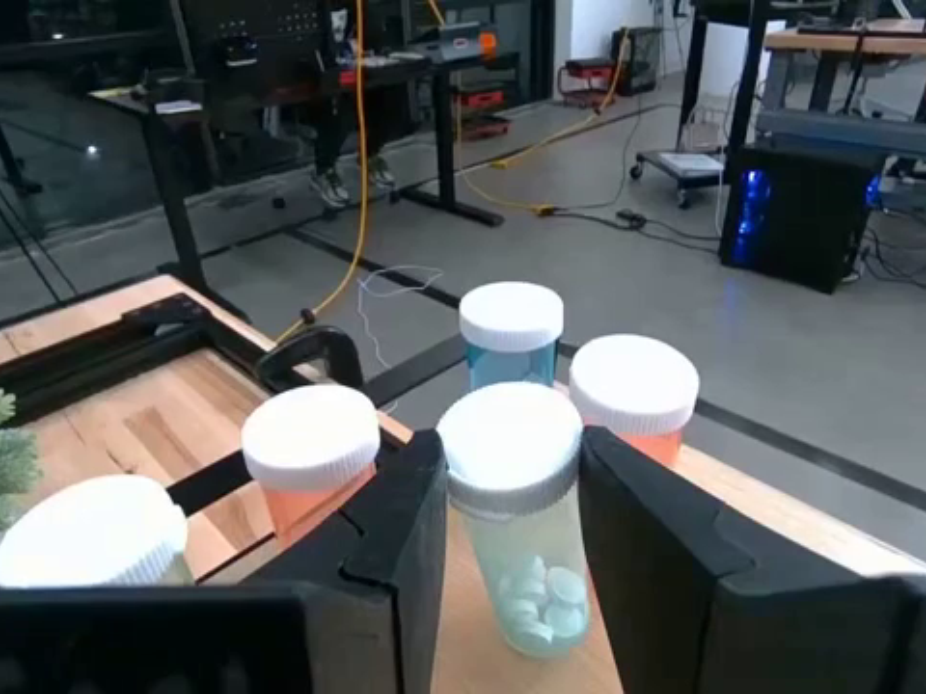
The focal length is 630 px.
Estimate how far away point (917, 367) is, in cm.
187.9
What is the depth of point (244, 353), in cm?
51.7
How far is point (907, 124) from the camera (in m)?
2.318
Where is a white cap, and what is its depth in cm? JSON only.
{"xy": [101, 536], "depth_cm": 10.2}
